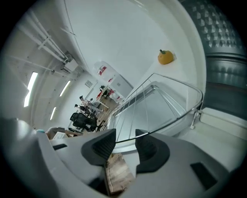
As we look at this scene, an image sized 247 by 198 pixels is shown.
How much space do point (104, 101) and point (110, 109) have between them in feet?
4.00

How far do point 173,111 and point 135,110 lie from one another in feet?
0.48

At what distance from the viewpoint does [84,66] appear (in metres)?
2.76

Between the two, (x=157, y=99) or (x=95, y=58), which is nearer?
(x=157, y=99)

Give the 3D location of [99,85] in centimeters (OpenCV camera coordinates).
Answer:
(-186.4, -111.2, 411.8)

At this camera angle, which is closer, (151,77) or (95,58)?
(151,77)

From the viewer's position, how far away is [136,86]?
36.8 centimetres

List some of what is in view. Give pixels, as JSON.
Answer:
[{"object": "thin silver wire rack", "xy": [174, 118]}]

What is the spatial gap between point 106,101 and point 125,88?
2.64 m

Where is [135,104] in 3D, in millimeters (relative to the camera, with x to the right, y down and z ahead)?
(53, 23, 267)

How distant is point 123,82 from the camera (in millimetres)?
1149

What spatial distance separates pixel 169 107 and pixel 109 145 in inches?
6.75

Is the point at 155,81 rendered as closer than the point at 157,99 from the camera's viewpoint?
No

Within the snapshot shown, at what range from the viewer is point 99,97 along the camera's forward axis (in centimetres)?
285.0

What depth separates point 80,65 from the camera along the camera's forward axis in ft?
9.83

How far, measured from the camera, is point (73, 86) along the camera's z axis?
358.9 centimetres

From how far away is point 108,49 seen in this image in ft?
2.10

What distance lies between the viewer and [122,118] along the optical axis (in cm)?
27.5
